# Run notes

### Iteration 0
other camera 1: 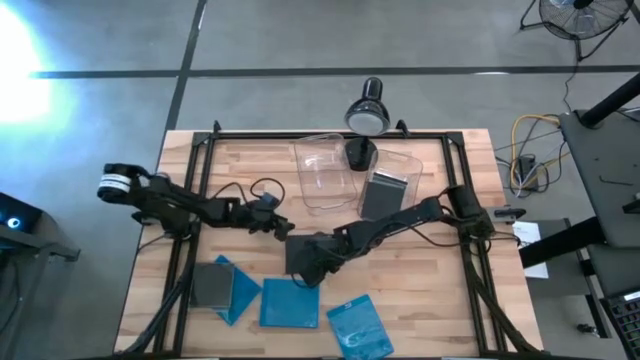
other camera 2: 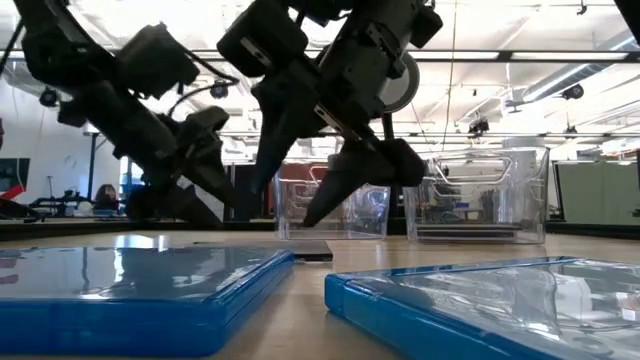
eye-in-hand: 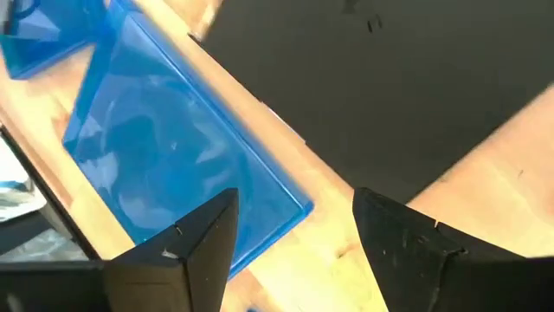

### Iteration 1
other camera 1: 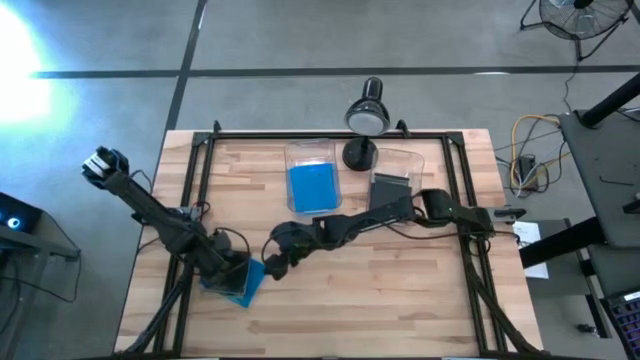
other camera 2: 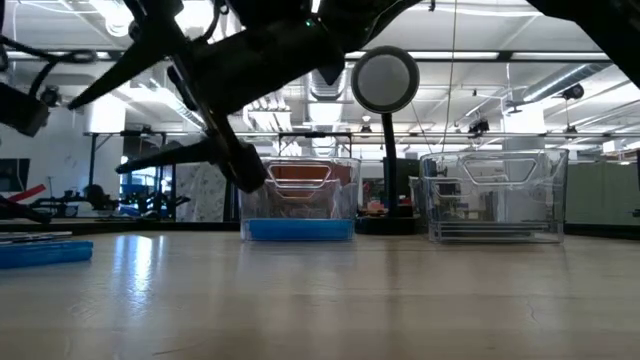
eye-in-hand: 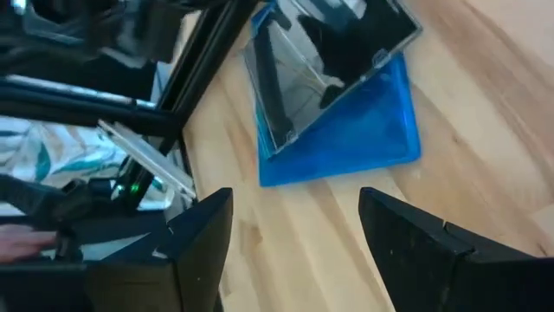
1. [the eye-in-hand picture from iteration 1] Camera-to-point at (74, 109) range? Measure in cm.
33.5 centimeters
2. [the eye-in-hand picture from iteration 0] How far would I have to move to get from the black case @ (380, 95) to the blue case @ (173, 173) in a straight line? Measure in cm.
14.1 centimeters
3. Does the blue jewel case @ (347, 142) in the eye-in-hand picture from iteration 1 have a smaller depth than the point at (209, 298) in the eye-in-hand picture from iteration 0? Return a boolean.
False
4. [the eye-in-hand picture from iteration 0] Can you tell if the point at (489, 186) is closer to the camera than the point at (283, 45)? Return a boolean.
True
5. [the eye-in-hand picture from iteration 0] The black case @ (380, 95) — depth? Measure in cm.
12.1 centimeters
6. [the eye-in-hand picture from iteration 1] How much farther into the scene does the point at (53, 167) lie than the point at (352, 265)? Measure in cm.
216.1 centimeters
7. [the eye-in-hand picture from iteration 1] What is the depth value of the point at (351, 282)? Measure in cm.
18.3 centimeters
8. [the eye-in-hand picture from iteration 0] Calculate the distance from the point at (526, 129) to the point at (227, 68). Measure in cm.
13.5 centimeters
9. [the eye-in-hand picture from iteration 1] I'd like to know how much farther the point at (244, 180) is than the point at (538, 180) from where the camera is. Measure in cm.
16.3 centimeters
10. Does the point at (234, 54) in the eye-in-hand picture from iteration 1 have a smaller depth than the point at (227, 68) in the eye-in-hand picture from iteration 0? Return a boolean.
False
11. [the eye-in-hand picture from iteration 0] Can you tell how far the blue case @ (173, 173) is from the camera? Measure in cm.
19.3 centimeters
